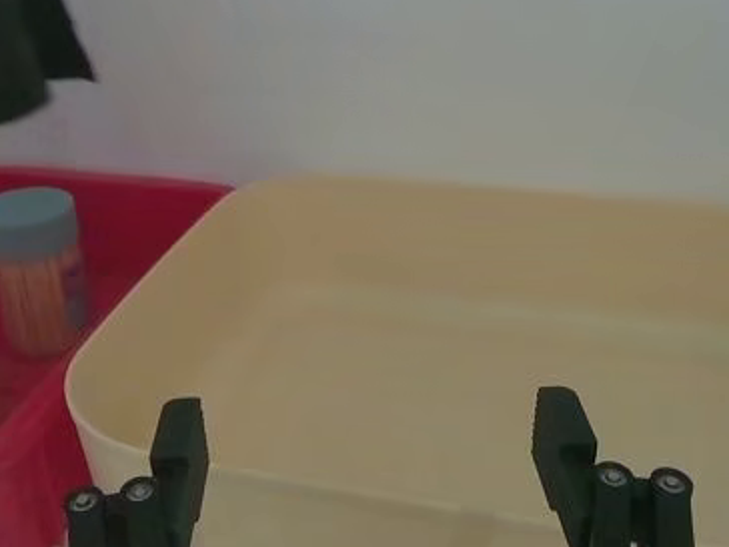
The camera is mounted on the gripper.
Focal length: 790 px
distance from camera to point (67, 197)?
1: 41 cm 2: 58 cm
1
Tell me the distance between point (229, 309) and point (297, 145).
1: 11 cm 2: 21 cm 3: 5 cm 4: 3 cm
1
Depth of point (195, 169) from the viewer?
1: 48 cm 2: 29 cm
1
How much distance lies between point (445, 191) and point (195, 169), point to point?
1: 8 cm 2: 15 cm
2
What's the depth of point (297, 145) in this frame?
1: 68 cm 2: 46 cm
2
